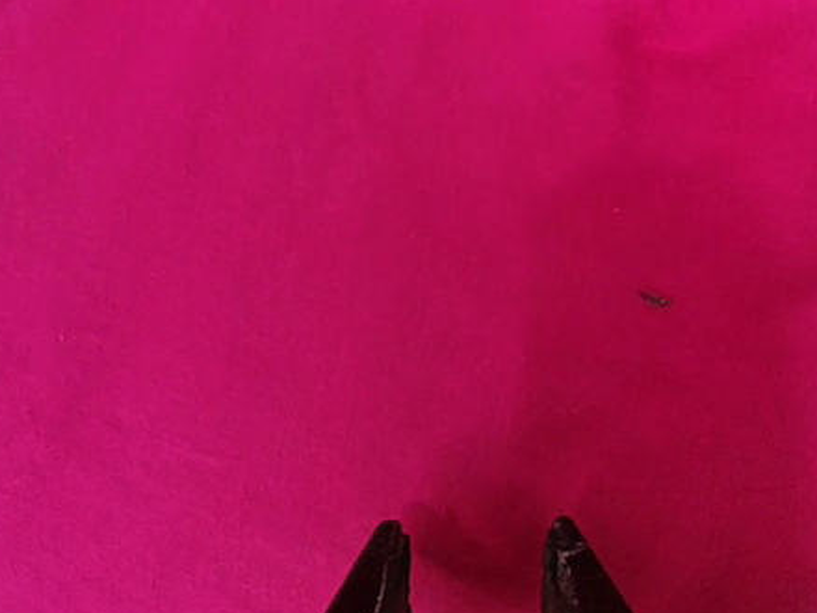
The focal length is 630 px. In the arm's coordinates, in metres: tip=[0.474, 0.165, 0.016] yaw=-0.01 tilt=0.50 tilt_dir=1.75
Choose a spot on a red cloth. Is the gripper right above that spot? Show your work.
Red cloth: pixel (307, 112)
Where the gripper would land: (475, 537)
Gap right in the image ≈ -0.027 m
Gap up in the image ≈ 0.072 m
Image right, in the arm's axes = (cos(yaw), sin(yaw)) = (cos(-0.01), sin(-0.01)) = (1.000, -0.010)
Image up, in the arm's axes = (-sin(yaw), cos(yaw)) = (0.010, 1.000)
Move = gap right · image right + gap up · image up = -0.027 · (1.000, -0.010) + 0.072 · (0.010, 1.000) = (-0.026, 0.072) m
Target = tip + move = (0.474, 0.165) + (-0.026, 0.072) = (0.448, 0.237) m
Length of the move = √((-0.026)² + 0.072²) = 0.077 m
Lined up (within 0.02 m)? 0.077 ≥ 0.02, so no
